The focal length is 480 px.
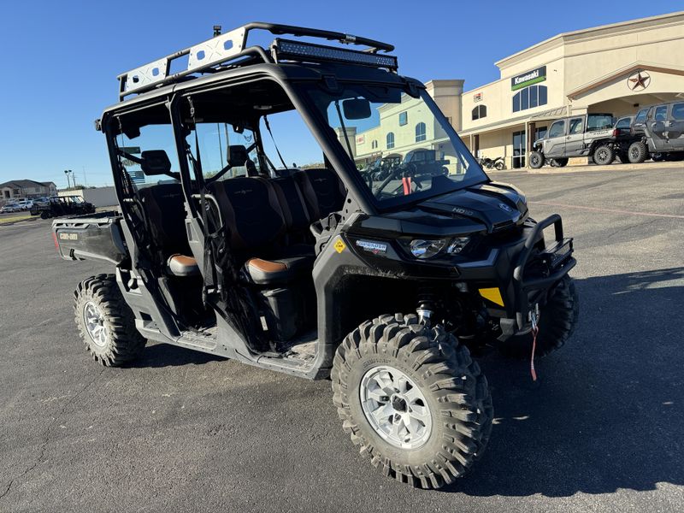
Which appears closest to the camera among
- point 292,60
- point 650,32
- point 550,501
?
point 550,501

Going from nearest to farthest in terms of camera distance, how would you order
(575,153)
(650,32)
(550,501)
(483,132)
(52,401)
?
(550,501) < (52,401) < (575,153) < (650,32) < (483,132)

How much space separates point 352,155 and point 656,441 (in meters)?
2.57

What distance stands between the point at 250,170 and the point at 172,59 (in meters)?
1.38

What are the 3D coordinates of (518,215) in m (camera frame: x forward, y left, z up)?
(3.05, -1.12, 0.26)

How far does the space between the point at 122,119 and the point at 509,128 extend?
1359 inches

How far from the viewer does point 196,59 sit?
11.5ft

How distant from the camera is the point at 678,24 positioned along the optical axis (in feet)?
87.0

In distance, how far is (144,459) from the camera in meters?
3.25

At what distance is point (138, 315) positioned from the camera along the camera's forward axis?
14.7 ft

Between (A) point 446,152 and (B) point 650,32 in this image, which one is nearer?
(A) point 446,152

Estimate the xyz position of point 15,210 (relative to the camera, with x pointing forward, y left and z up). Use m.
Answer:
(66.31, 45.02, 6.31)

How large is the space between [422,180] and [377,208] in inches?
23.6

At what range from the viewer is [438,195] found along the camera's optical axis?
323cm

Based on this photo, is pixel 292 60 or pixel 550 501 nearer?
pixel 550 501

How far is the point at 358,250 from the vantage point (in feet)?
9.09

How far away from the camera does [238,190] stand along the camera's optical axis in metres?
4.11

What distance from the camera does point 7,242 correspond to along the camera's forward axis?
65.7 feet

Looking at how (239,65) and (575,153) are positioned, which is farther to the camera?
(575,153)

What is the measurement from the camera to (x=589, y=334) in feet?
14.8

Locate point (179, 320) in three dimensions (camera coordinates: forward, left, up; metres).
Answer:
(4.23, 1.43, -0.56)

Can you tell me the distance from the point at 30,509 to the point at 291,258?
227 cm

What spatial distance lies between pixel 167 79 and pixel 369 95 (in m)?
1.59
